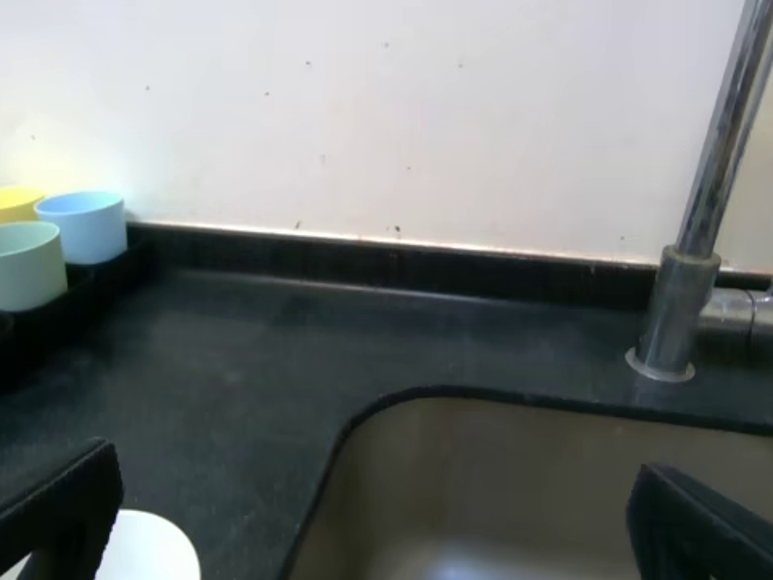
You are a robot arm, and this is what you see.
<question>If an object at the centre and the green cup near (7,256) were listed from left to right, would the green cup be listed after or before the centre object?
Options: after | before</question>
<answer>before</answer>
<question>To centre the green cup in a zoomed-in view, which direction should the image itself be dragged, right or left?
Options: left | right</question>
<answer>right</answer>
